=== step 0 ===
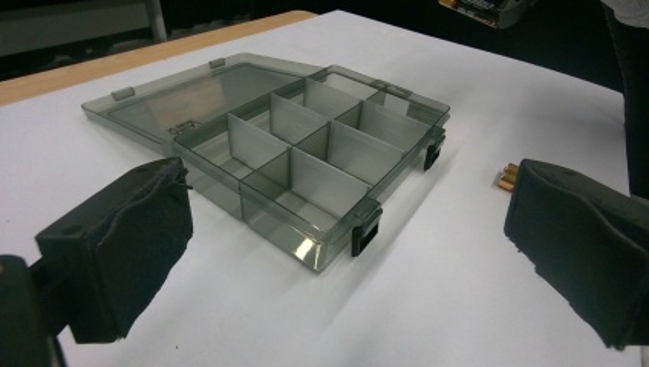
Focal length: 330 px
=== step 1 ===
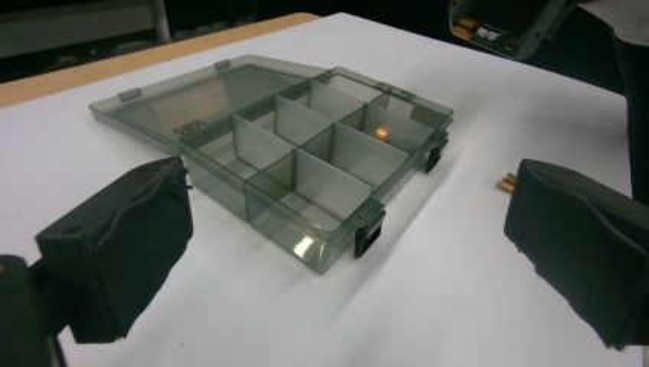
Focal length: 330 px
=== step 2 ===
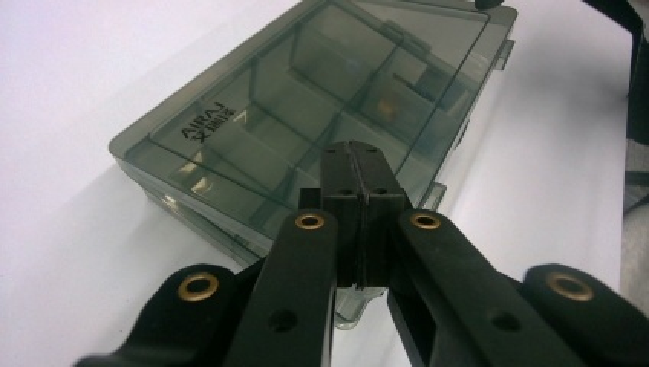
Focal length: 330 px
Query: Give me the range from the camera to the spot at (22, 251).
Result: 15.9 centimetres
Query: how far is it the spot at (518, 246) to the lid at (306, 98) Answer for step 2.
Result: 18.0 centimetres
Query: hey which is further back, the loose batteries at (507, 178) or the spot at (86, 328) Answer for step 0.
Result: the loose batteries at (507, 178)
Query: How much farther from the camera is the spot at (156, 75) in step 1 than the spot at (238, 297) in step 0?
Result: 19.8 centimetres
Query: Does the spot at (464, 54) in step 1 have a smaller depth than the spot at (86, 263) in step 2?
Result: no
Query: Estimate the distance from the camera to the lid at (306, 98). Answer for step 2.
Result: 21.6 centimetres
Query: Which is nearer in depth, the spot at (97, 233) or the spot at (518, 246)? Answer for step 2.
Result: the spot at (97, 233)
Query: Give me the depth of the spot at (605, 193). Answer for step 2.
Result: 28.3 centimetres
